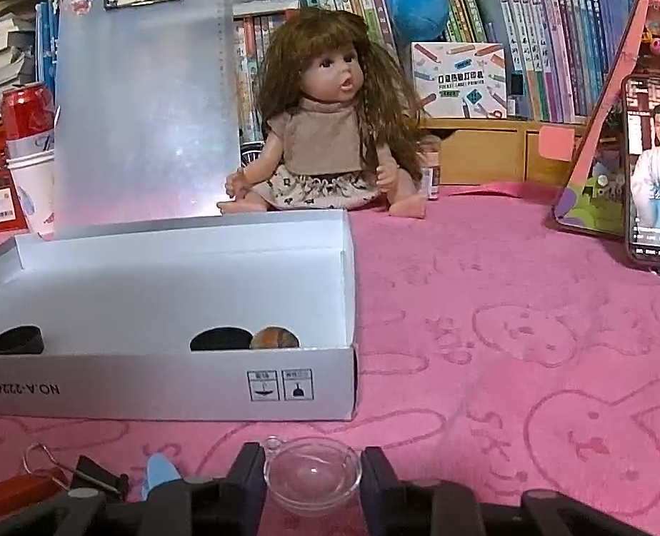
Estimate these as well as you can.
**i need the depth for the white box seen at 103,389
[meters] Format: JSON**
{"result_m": 0.214}

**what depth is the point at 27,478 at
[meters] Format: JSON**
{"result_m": 0.170}

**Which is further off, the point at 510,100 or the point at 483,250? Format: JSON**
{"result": "point at 510,100"}

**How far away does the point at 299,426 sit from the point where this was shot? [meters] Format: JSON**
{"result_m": 0.216}

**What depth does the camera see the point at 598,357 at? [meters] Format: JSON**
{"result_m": 0.257}

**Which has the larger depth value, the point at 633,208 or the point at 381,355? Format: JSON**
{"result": "point at 633,208"}

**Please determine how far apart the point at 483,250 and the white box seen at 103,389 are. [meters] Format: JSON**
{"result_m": 0.321}

